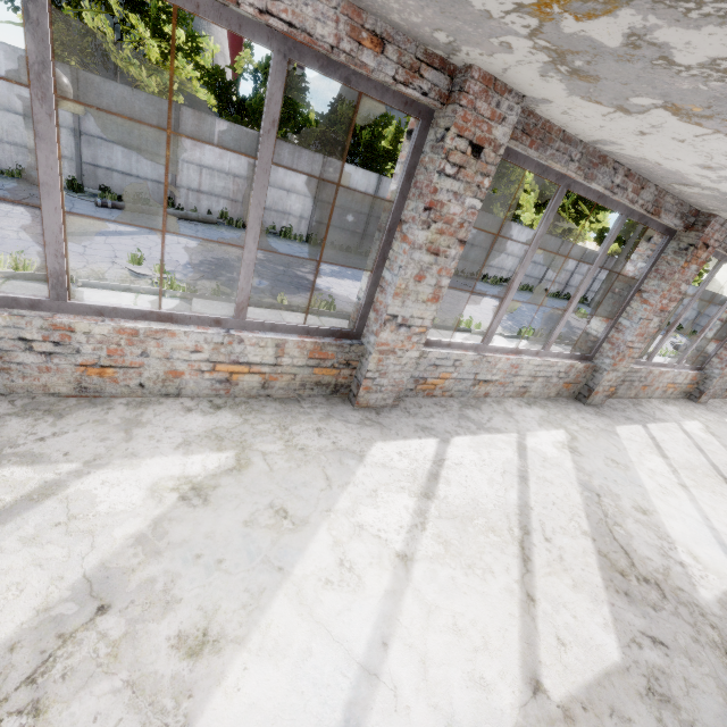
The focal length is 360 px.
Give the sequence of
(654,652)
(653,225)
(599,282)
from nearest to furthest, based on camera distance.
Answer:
(654,652) < (653,225) < (599,282)

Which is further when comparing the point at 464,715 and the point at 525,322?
the point at 525,322

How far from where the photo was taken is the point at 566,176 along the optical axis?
396 cm

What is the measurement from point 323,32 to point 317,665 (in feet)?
12.5

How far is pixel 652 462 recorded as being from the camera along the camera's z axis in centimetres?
512

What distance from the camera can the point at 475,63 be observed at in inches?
105

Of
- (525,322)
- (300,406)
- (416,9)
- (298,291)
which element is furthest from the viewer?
(525,322)

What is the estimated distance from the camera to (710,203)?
446 centimetres

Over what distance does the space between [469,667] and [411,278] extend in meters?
2.92

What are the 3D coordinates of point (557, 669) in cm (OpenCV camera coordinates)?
(120, 190, 225)

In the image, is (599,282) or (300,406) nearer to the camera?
(300,406)

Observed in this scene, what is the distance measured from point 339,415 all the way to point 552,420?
3.39 metres

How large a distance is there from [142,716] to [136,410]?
213 centimetres

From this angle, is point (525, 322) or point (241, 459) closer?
point (241, 459)

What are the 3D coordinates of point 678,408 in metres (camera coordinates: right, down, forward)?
(6.71, 0.96, 7.74)

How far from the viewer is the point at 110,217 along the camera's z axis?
11.6m

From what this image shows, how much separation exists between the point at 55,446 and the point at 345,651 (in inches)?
93.3

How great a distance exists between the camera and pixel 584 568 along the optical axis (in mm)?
3039

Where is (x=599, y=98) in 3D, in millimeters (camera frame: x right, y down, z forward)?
(1659, -1867, 2559)

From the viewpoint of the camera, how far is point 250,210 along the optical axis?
2.91 meters

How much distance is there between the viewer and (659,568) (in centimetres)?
331

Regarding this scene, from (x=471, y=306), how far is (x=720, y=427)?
31.6ft

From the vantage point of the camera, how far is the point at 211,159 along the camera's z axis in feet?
48.1
